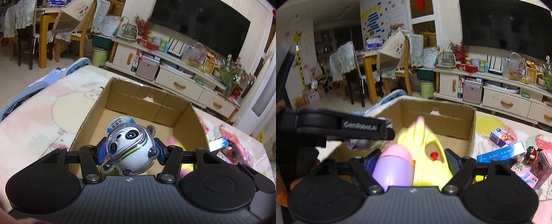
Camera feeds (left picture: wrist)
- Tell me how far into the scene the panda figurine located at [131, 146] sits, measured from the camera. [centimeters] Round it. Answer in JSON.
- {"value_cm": 11}
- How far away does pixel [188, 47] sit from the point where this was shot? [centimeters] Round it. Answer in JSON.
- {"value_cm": 114}
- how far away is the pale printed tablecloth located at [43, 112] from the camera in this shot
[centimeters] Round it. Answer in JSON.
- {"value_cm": 29}
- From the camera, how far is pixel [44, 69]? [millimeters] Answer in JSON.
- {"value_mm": 1256}
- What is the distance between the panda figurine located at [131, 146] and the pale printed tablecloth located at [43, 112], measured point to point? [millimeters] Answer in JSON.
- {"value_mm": 295}
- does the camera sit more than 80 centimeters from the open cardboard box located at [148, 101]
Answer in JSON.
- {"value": false}
